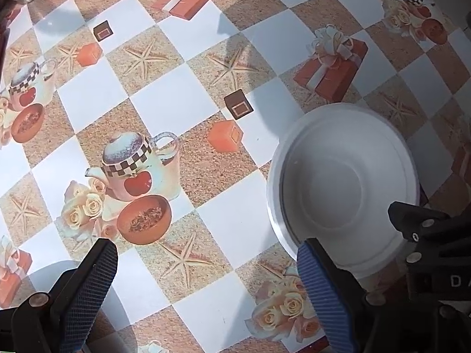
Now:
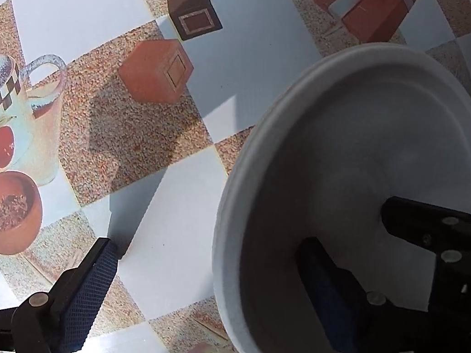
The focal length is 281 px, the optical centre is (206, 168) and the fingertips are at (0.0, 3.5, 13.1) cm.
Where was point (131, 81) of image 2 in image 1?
[214, 143]
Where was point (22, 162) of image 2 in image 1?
[157, 189]
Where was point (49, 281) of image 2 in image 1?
[175, 255]
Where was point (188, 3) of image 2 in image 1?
[234, 99]
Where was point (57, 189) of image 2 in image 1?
[180, 201]
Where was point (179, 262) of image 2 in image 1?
[248, 231]
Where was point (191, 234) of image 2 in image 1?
[253, 214]
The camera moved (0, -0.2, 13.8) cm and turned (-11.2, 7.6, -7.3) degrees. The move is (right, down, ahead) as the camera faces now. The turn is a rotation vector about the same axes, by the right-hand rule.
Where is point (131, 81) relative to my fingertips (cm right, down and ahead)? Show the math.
In image 1: (214, 143)
Lens distortion: too large to triangulate
Depth by eye ≈ 12.6 cm
Right of the camera ≈ -3.5 cm
Down from the camera ≈ -4.1 cm
Offset = (right, down, depth) - fingertips = (-3.5, -4.1, 12.6) - (0.0, 3.5, 13.1) = (-3.5, -7.6, -0.5) cm
Would the fingertips close on that exact spot? no
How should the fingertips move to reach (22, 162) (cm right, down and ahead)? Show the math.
In image 1: (157, 189)
Lens distortion: too large to triangulate
Depth by eye ≈ 12.4 cm
Right of the camera ≈ -9.6 cm
Down from the camera ≈ -0.3 cm
Offset = (right, down, depth) - fingertips = (-9.6, -0.3, 12.4) - (0.0, 3.5, 13.1) = (-9.6, -3.8, -0.7) cm
Would the fingertips close on that exact spot? no
